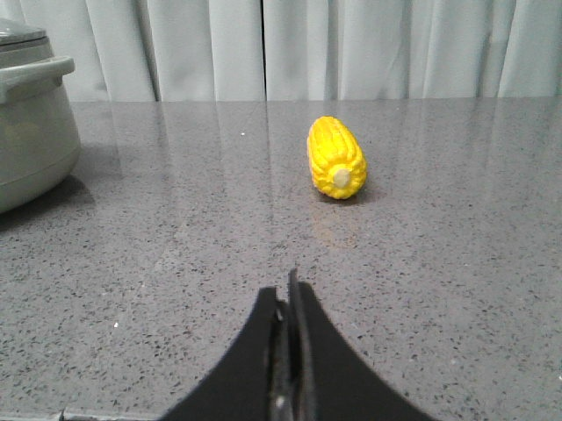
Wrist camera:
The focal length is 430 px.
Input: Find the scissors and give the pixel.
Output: I don't see any scissors in this image.
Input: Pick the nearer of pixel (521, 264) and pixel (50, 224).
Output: pixel (521, 264)
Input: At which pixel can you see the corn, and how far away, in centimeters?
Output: (336, 157), 35.7 cm
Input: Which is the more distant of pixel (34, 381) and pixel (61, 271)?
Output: pixel (61, 271)
